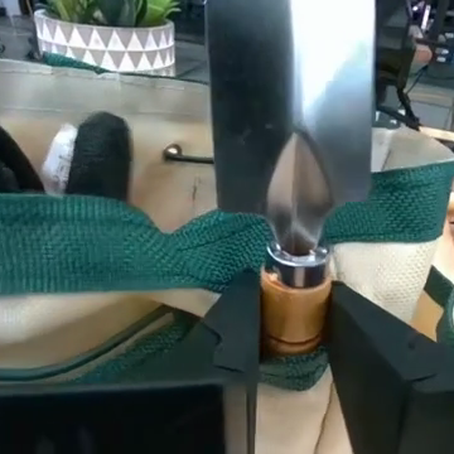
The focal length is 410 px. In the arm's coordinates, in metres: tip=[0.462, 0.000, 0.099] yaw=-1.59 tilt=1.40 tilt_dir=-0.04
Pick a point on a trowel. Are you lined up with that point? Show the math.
Trowel: at (291, 164)
Spot straight below the gripper: below the image
Offset right in the image ≈ -0.012 m
Offset up in the image ≈ -0.016 m (measured in the arm's xy plane; from this camera angle, the point appears above the landing spot)
Image right, in the arm's axes = (cos(yaw), sin(yaw)) = (cos(-1.59), sin(-1.59)) = (-0.019, -1.000)
Image up, in the arm's axes = (-sin(yaw), cos(yaw)) = (1.000, -0.019)
Move = offset right × image right + offset up × image up = -0.012 × (-0.019, -1.000) + (-0.016) × (1.000, -0.019) = (-0.016, 0.012) m
Target = tip + move = (0.462, 0.000) + (-0.016, 0.012) = (0.446, 0.012) m
Length of the move = √((-0.016)² + 0.012²) = 0.02000 m
Lined up (within 0.02 m)? 0.02000 ≥ 0.02, so no
